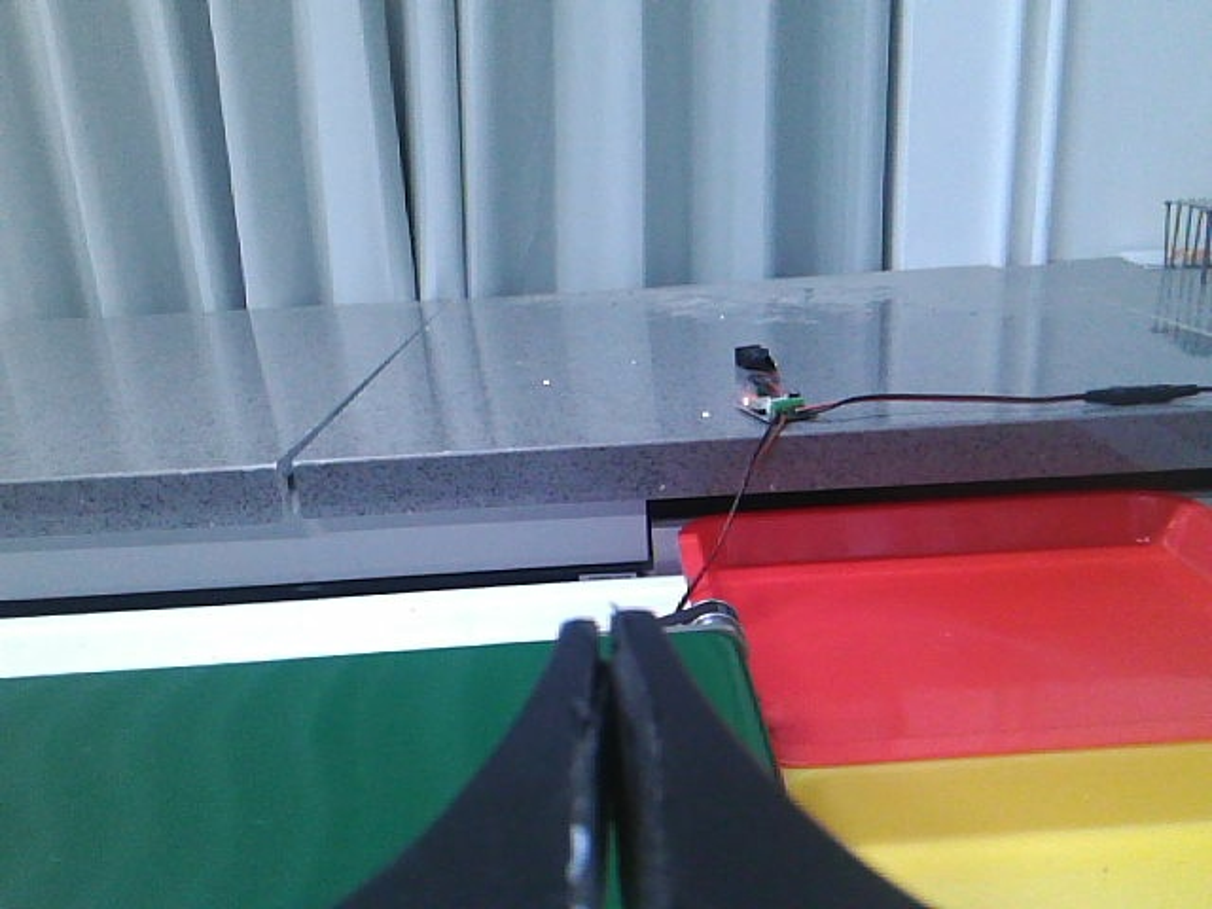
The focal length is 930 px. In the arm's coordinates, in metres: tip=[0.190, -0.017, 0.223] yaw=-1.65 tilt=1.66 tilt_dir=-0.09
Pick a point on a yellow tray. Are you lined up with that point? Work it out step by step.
Yellow tray: pixel (1023, 824)
Going straight down, the gripper lands: below the image
Error right in the image ≈ 0.152 m
Error up in the image ≈ 0.214 m
Image right, in the arm's axes = (cos(yaw), sin(yaw)) = (cos(-1.65), sin(-1.65)) = (-0.079, -0.997)
Image up, in the arm's axes = (-sin(yaw), cos(yaw)) = (0.997, -0.079)
Move = error right × image right + error up × image up = 0.152 × (-0.079, -0.997) + 0.214 × (0.997, -0.079) = (0.201, -0.168) m
New position = tip + move = (0.190, -0.017) + (0.201, -0.168) = (0.391, -0.185) m
Distance to move = √(0.201² + (-0.168)²) = 0.262 m
Lined up (within 0.02 m)? 0.262 ≥ 0.02, so no
